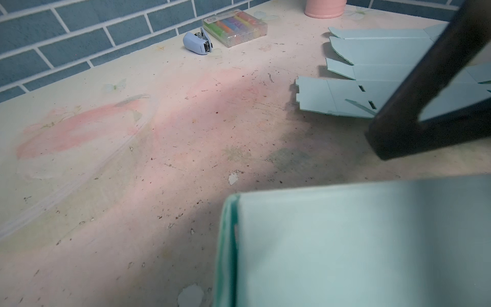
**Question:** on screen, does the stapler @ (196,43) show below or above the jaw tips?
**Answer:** above

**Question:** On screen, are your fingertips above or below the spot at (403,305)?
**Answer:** above

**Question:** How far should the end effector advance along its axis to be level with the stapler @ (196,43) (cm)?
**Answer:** 34.5 cm

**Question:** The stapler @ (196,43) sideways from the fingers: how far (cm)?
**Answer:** 8.0 cm to the left

